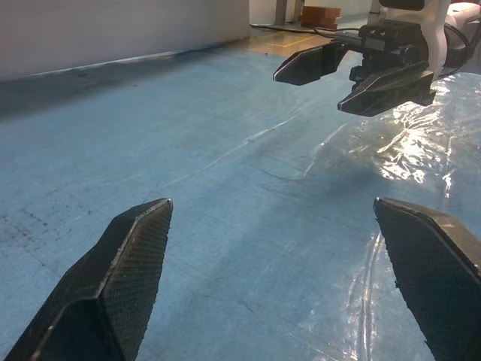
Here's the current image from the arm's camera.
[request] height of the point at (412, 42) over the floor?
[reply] 10 cm
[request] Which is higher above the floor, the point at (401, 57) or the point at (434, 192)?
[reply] The point at (401, 57)
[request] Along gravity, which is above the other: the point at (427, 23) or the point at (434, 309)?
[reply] The point at (427, 23)
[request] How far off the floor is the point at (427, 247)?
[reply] 8 cm
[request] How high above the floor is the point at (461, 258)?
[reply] 8 cm
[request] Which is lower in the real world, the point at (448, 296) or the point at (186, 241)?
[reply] The point at (186, 241)
